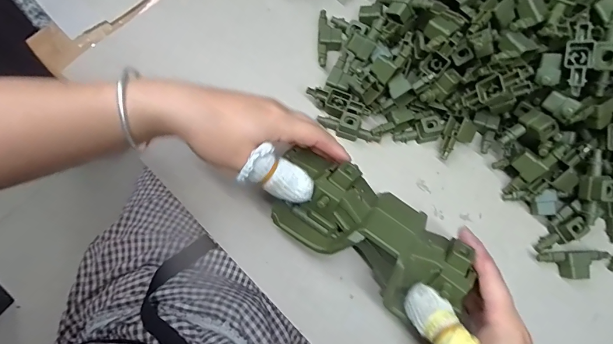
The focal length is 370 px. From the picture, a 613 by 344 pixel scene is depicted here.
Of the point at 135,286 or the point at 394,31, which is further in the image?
the point at 135,286

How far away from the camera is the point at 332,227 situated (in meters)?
0.30

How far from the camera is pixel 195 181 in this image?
1.166ft

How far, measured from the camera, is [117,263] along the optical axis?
1.751 feet

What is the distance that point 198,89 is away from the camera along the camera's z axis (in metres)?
0.26

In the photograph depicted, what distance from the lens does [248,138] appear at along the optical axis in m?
0.26

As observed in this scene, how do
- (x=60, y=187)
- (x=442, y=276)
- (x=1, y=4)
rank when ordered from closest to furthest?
1. (x=442, y=276)
2. (x=1, y=4)
3. (x=60, y=187)

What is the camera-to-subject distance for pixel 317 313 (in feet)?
1.10

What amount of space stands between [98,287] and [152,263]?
0.08m

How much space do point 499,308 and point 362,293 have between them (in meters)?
0.12

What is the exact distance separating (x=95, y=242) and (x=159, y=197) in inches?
4.35

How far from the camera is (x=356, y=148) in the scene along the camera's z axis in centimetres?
37.5

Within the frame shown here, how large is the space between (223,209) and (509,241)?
279 millimetres

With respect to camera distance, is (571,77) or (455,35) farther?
(455,35)

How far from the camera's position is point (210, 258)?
1.780 feet

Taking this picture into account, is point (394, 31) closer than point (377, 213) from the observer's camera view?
No

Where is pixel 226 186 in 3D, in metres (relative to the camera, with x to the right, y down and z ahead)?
(-0.077, 0.014, 0.359)

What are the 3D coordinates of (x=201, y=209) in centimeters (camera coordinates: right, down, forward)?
(-10.1, 3.7, 35.5)

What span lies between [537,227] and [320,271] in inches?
8.60

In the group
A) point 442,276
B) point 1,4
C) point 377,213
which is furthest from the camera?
point 1,4

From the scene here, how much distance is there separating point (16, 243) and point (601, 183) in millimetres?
1439

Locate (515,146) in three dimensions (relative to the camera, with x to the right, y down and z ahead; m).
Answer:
(0.207, -0.025, 0.353)

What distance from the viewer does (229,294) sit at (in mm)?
479
